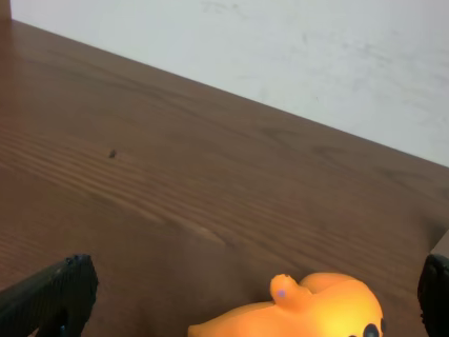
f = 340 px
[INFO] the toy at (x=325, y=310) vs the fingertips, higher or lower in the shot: Lower.
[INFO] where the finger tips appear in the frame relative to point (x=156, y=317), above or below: Above.
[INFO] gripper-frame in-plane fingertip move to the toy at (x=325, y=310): Right 4.6 centimetres, down 10.8 centimetres.
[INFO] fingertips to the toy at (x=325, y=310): 13.9 centimetres.
